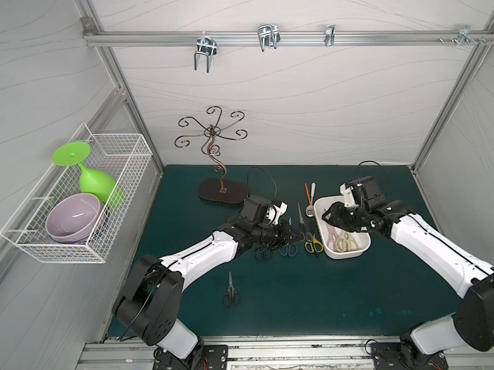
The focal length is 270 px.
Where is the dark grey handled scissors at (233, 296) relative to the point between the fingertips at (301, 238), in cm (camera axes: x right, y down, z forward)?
-21.6, 19.3, 3.8
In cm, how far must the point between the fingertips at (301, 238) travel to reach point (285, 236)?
10.7
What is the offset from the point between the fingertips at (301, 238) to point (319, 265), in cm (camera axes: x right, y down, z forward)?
7.4, 11.3, 11.6
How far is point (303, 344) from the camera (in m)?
0.789
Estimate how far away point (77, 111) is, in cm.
76.2
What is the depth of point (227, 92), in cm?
97.9
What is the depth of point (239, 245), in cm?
63.3
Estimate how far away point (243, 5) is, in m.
0.776
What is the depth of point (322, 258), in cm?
95.9
